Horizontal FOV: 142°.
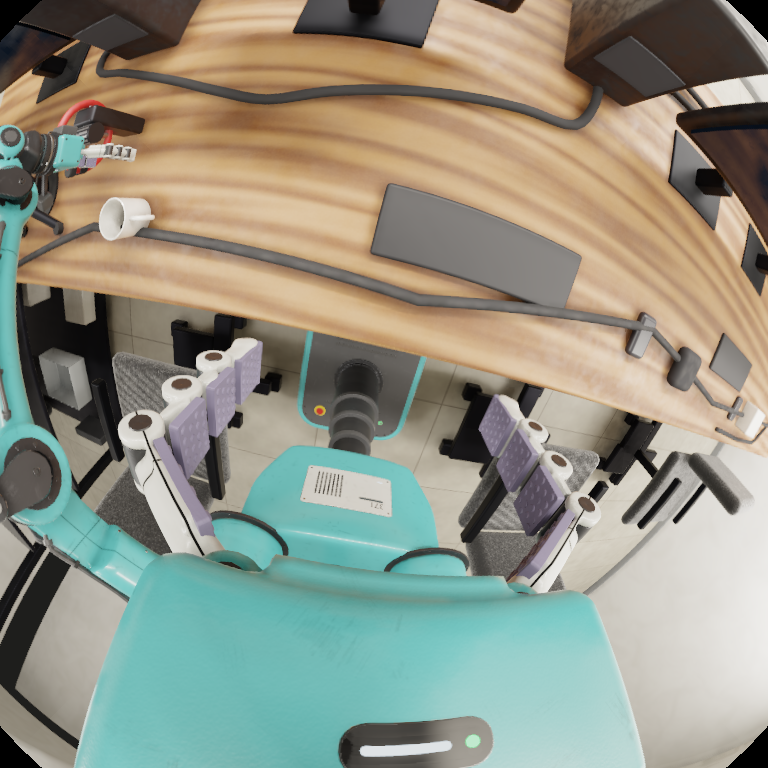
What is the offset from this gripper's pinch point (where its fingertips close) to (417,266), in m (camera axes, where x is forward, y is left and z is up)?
(0.401, -0.066, 0.222)

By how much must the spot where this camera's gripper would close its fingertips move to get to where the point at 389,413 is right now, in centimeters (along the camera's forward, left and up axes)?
(115.7, -2.6, -12.3)

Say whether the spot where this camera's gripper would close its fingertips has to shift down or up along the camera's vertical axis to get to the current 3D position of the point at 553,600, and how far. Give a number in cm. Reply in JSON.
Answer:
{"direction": "down", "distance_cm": 3.7}

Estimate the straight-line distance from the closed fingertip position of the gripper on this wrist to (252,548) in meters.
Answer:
0.43

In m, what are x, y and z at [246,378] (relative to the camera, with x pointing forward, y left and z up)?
(0.127, 0.060, 0.002)

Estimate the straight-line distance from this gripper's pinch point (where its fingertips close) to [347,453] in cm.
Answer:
56.3

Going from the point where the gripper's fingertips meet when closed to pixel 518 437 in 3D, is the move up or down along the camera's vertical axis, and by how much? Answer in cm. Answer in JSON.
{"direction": "down", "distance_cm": 2.1}

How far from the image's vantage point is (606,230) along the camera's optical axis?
49.4 cm

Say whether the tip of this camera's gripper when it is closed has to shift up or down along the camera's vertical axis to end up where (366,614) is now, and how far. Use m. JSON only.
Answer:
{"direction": "down", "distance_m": 0.030}

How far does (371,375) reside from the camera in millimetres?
1153

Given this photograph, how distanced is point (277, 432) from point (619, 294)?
1.65m

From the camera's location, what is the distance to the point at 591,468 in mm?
1073

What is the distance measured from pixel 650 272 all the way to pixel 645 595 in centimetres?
409.3

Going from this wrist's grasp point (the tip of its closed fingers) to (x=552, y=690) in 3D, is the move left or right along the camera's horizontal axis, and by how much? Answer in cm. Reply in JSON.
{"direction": "right", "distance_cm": 2.8}

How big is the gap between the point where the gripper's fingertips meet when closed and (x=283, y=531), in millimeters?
446

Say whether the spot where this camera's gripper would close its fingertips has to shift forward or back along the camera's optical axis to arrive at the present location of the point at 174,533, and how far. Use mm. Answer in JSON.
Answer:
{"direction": "back", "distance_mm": 97}

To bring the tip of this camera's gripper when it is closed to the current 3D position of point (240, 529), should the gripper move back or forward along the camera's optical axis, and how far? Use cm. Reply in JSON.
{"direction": "forward", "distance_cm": 28.8}

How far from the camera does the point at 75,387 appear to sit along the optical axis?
1.27 m

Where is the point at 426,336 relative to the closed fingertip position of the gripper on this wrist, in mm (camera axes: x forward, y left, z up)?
(466, -89, 98)

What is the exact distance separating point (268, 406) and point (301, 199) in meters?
1.26
